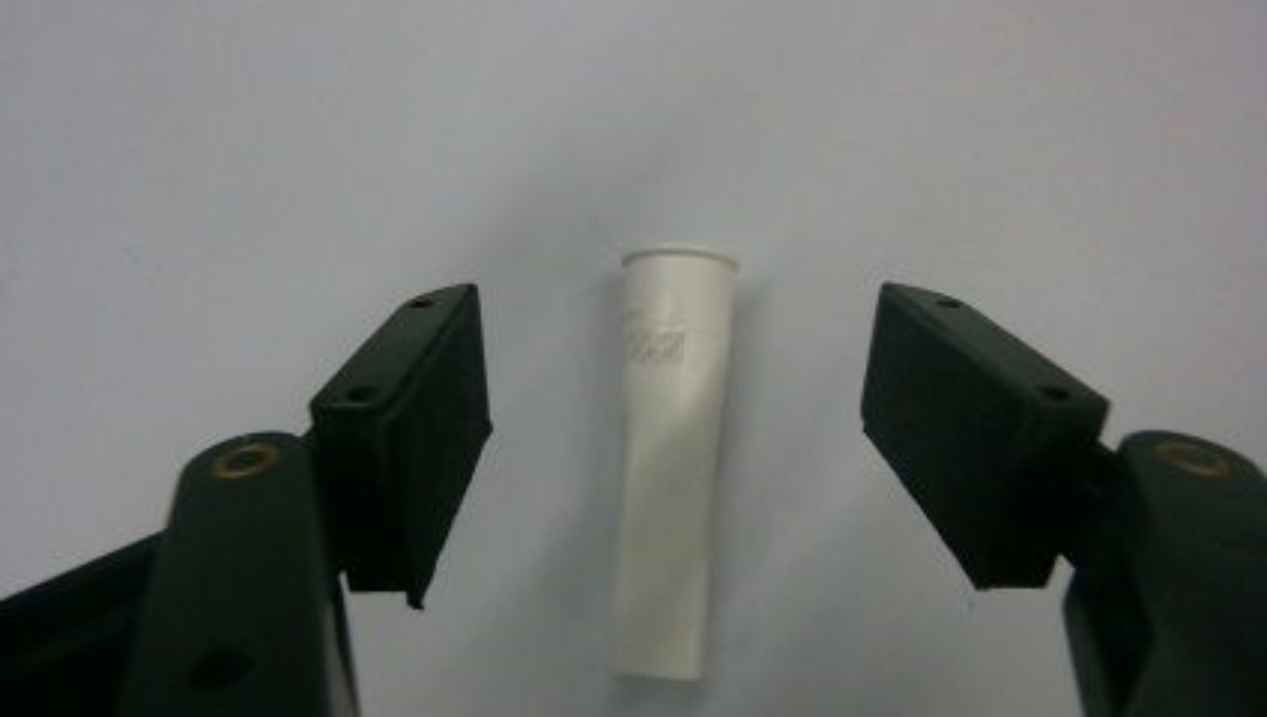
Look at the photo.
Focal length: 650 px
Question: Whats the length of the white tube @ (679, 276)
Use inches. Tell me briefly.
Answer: Along its longest axis, the white tube @ (679, 276) measures 4 inches.

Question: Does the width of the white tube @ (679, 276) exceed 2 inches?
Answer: no

